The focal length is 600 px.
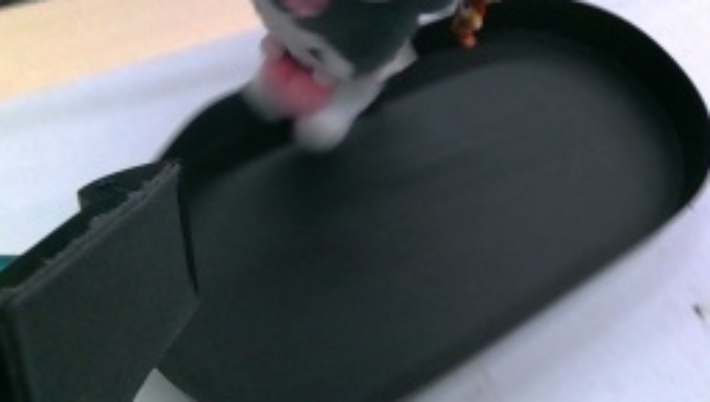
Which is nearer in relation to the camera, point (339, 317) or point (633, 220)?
point (339, 317)

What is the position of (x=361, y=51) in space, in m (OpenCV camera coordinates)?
(0.003, -0.056, 0.222)

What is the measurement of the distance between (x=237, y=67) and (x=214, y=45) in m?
0.020

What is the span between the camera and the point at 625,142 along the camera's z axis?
0.316 m

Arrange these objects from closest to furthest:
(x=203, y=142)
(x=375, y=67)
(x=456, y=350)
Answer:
1. (x=375, y=67)
2. (x=456, y=350)
3. (x=203, y=142)

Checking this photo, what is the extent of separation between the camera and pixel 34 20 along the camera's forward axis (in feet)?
1.147

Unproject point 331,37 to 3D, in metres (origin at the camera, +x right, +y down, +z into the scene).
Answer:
(-0.008, -0.060, 0.217)

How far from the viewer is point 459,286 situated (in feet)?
0.883

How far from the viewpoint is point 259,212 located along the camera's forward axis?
280 mm

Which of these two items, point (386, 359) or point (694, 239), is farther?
point (694, 239)

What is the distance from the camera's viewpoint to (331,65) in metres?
0.227

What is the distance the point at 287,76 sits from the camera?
0.242 metres

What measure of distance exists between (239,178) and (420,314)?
10.4cm

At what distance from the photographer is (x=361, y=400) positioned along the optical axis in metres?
0.241

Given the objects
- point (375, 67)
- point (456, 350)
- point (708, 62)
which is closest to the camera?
point (375, 67)

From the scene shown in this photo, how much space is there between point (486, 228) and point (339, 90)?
0.099 metres

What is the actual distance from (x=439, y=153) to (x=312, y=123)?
80 mm

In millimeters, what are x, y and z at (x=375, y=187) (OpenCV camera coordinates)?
(11, -7, 291)

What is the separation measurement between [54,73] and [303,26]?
18.2 cm

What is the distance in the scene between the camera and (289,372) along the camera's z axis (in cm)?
24.6

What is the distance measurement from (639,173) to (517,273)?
0.097 metres

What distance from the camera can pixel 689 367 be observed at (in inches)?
10.26
